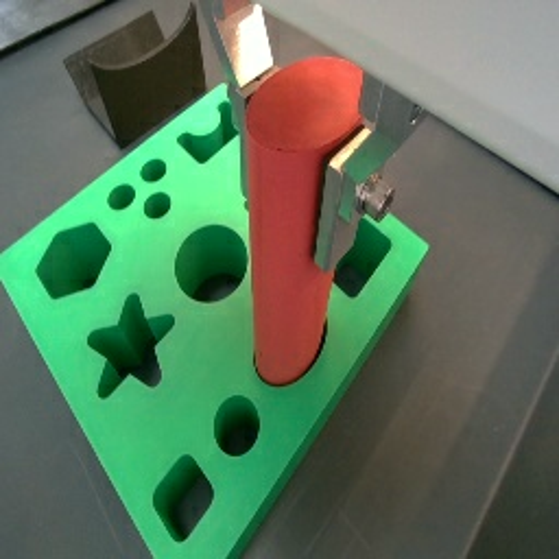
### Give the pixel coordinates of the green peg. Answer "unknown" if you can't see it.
unknown

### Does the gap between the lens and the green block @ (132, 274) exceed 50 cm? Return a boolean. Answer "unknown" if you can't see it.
False

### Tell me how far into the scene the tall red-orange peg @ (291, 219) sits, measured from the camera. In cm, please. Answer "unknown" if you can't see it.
12.6

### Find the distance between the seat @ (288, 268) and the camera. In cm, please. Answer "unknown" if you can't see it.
unknown

